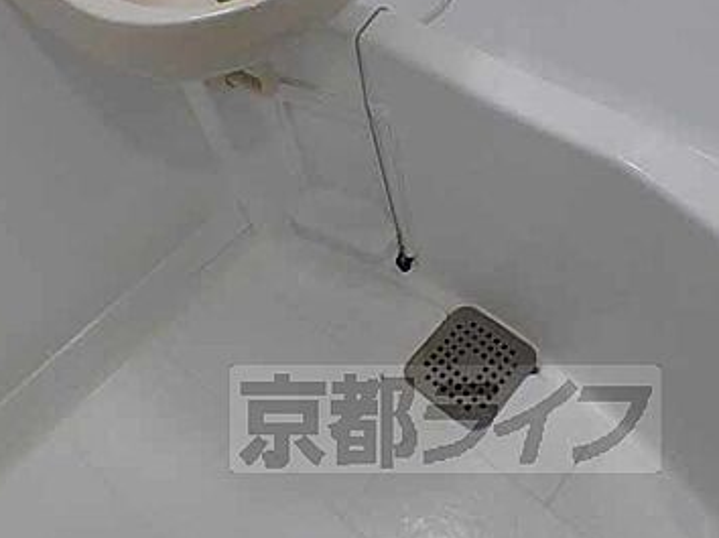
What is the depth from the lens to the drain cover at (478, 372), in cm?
116.7
